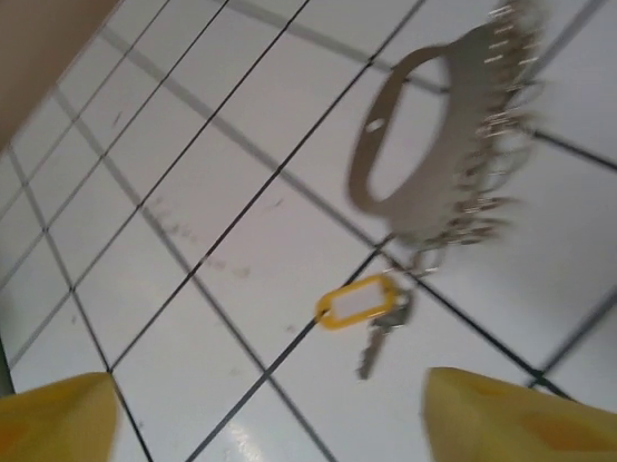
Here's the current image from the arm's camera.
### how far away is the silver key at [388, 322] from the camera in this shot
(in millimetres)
About 238 millimetres

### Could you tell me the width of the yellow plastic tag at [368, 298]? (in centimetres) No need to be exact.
About 2 centimetres

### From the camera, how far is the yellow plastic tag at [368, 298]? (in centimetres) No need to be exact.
About 25 centimetres

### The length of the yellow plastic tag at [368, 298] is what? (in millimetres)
About 50 millimetres

